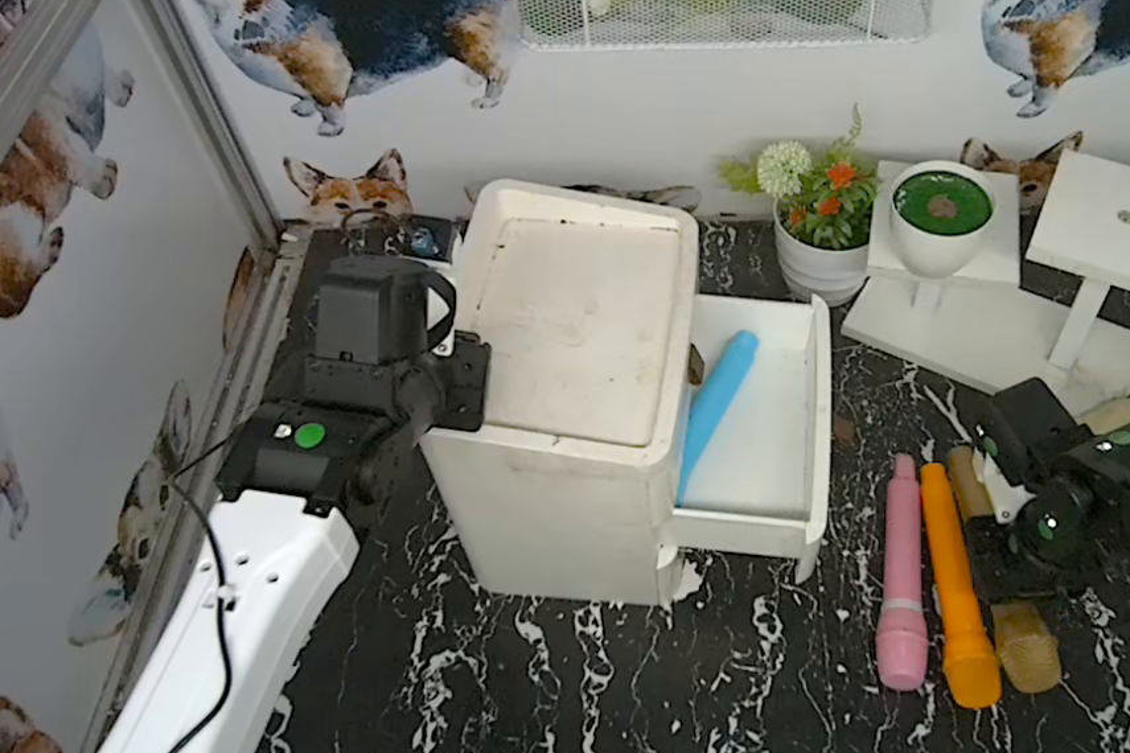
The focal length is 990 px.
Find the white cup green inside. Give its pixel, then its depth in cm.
(940, 213), 92.5 cm
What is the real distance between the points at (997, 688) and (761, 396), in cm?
33.6
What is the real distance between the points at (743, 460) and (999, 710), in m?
0.31
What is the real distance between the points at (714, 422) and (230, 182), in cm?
66.2
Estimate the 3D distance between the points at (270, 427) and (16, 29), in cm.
52.1
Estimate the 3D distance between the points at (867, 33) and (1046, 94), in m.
0.33
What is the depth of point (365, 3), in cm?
104.5
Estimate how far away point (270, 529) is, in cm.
48.9
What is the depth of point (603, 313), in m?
0.84
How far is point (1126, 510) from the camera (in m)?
0.62
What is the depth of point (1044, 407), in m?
0.73
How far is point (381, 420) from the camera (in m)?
0.57
